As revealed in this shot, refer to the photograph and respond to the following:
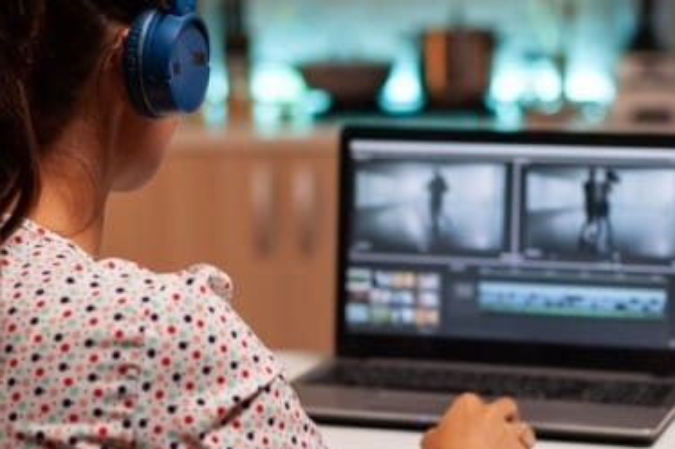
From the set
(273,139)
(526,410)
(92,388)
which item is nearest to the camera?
(92,388)

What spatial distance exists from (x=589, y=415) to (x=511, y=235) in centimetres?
28

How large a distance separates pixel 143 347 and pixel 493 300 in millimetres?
1012

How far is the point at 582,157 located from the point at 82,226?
0.93 metres

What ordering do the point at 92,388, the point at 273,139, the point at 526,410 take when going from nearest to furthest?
1. the point at 92,388
2. the point at 526,410
3. the point at 273,139

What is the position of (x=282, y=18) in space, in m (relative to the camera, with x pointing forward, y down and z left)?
(4.97, -0.54, 0.15)

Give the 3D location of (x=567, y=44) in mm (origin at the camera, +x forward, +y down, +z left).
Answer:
(4935, -475, -605)

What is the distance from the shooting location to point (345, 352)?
226 cm

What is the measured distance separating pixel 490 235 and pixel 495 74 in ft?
9.15

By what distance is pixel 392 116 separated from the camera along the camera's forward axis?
4.66m

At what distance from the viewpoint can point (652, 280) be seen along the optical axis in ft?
7.07

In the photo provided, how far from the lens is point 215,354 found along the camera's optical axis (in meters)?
1.26

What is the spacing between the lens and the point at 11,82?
1279 millimetres

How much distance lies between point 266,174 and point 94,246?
3062 millimetres

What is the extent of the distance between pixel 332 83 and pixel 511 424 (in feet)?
9.42

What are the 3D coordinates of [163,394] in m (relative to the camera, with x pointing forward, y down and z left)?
(1.24, 0.11, 0.12)

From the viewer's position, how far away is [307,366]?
233cm

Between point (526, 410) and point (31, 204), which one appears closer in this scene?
point (31, 204)

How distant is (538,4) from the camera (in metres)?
4.93

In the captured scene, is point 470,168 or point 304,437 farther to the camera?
point 470,168

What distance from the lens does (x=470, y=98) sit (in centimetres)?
467

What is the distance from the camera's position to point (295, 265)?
453 cm
